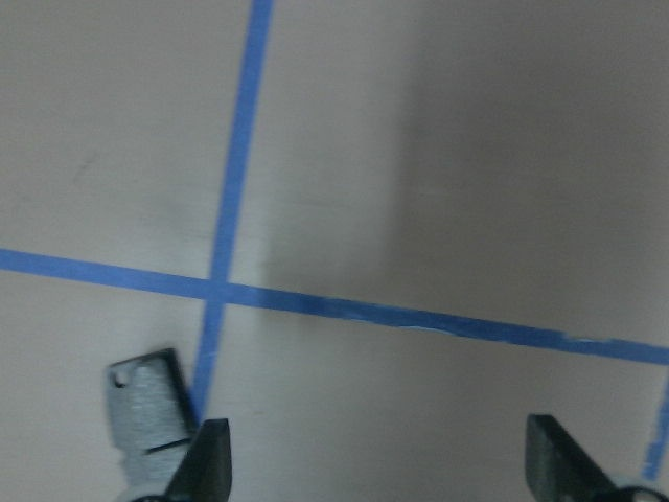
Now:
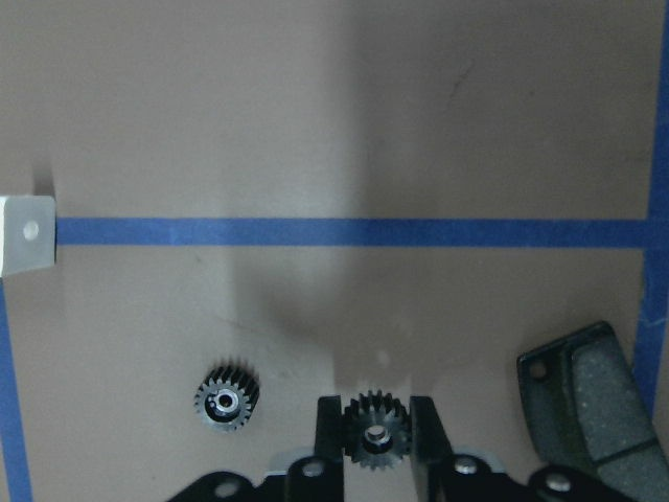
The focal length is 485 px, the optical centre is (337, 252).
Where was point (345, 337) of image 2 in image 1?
out of view
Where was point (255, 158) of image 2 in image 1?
out of view
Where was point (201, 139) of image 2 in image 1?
out of view
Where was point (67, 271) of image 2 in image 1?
out of view
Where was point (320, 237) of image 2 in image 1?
out of view
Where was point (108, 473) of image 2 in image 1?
out of view
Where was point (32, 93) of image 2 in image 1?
out of view
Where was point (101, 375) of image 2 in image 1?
out of view
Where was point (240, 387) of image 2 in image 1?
out of view
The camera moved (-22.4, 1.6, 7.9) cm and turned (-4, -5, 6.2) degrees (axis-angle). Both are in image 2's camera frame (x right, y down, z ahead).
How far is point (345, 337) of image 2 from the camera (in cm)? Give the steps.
Same point in image 1: out of view, so can't triangulate
Depth ≈ 17.9 cm
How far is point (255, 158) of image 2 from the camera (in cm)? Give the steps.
Same point in image 1: out of view, so can't triangulate
Depth ≈ 16.8 cm
